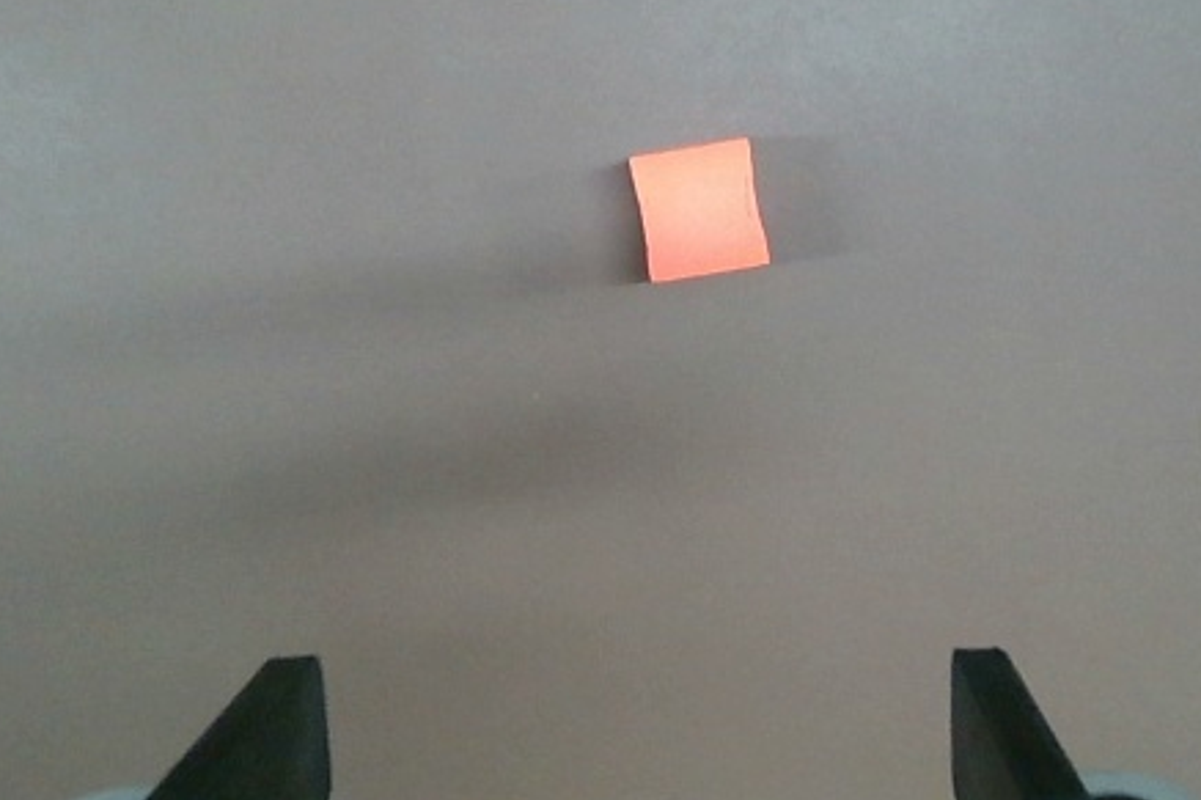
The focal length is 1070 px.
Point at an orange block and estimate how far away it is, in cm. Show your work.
Pixel: (693, 191)
Edges: (688, 146), (711, 273)
Span in pixels = √((711 - 688)² + (273 - 146)²) = 129 px
True span ≈ 6.6 cm
Depth = focal length · true span / span in pixels = 1070 · 6.6 / 129 = 54.7 cm
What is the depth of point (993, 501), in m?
0.599
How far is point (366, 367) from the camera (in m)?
0.587
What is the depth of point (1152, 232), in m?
0.576
